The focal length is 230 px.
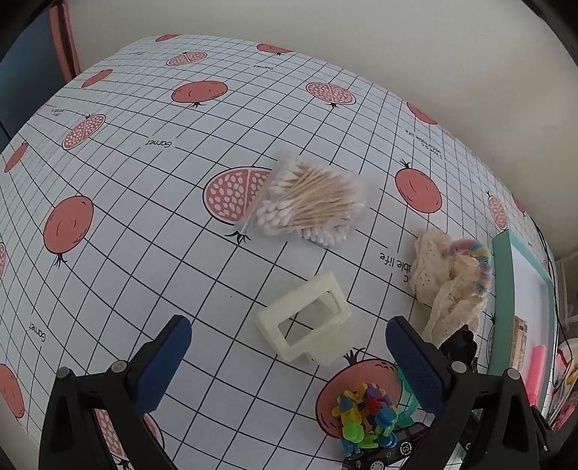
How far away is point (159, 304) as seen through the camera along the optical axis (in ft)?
0.433

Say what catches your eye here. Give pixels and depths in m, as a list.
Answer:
- cream clip [305,326]: 0.144 m

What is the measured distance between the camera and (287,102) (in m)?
0.245

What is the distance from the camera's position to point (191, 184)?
6.88 inches

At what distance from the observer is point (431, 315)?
138 millimetres

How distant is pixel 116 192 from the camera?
0.160 meters

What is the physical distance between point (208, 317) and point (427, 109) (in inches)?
18.86

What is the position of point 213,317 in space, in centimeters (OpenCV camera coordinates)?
(-4.9, 5.2, 13.6)

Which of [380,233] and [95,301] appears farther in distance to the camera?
[380,233]

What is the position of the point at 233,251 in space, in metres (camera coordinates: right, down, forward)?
(-0.038, 0.011, 0.158)

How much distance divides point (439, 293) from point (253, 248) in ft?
0.467

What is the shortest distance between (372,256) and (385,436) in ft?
0.441

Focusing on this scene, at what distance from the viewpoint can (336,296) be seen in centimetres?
12.7

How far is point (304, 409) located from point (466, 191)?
33.0 centimetres

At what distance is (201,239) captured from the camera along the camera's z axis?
0.516 feet

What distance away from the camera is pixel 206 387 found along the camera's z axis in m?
0.115

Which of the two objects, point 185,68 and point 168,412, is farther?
point 185,68

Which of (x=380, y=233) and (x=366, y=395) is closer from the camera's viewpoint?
(x=366, y=395)
